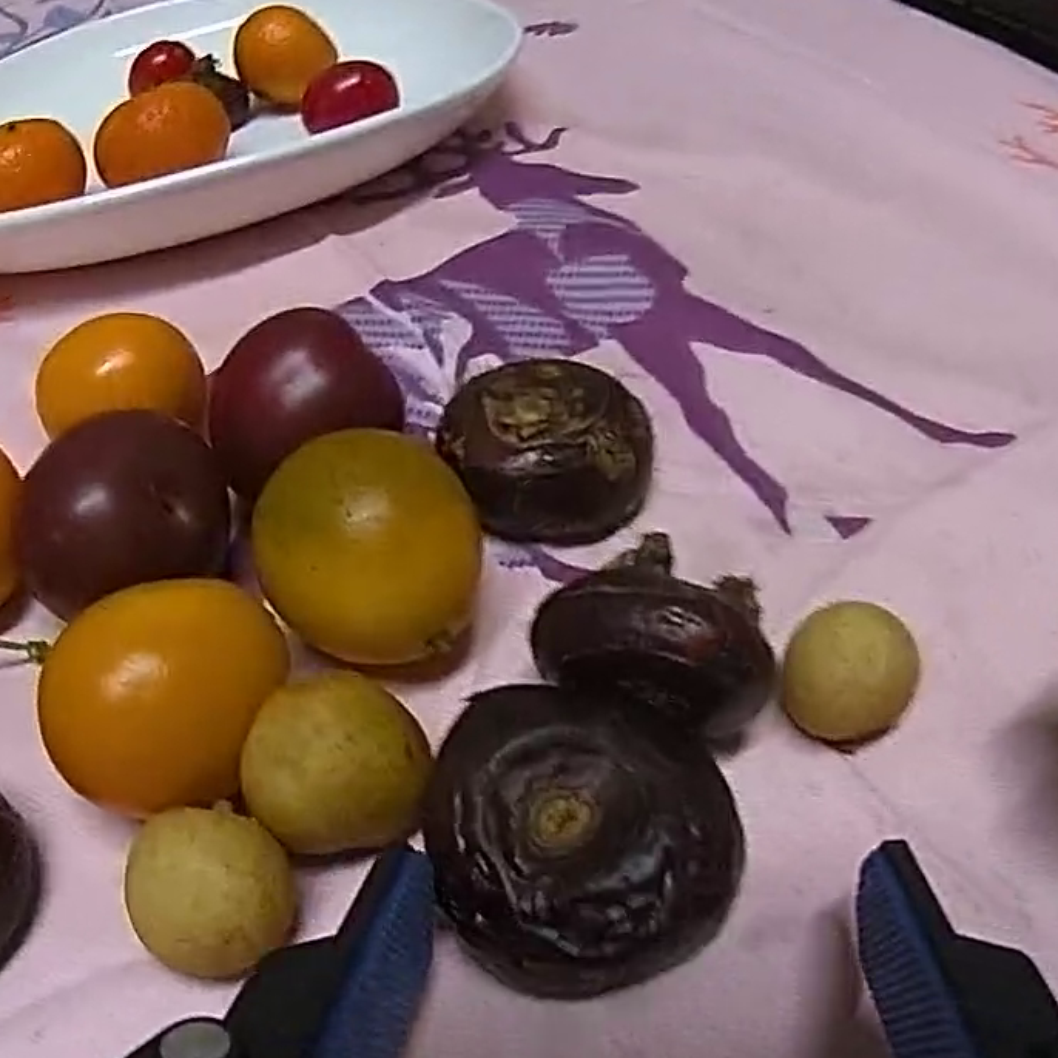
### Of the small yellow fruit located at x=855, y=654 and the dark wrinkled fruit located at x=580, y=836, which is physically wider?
The dark wrinkled fruit.

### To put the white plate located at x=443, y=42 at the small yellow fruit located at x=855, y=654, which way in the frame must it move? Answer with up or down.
Down.

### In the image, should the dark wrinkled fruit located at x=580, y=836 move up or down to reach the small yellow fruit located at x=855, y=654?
Up.

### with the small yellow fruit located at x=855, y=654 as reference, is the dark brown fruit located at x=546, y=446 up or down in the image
Up.

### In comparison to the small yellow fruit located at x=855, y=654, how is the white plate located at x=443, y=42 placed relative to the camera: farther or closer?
Farther.

